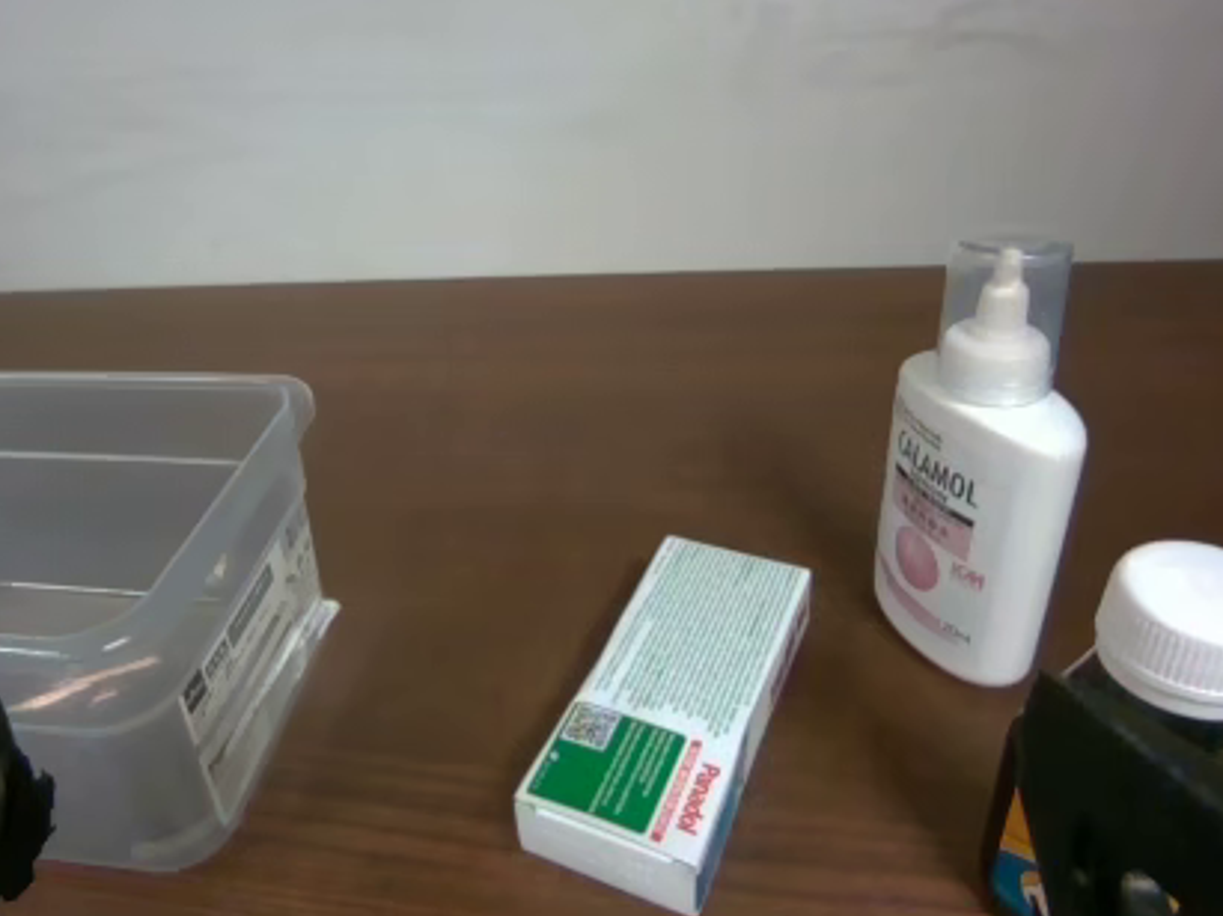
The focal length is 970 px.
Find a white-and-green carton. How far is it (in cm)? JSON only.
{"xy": [638, 777], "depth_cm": 26.1}
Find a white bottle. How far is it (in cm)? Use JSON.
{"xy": [986, 429], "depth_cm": 26.6}
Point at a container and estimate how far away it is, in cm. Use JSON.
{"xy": [16, 533], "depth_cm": 39.1}
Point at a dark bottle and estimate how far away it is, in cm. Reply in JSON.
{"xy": [1197, 614], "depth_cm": 17.8}
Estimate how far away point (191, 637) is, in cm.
26.1
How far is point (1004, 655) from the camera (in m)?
0.296
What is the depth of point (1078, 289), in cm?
53.6
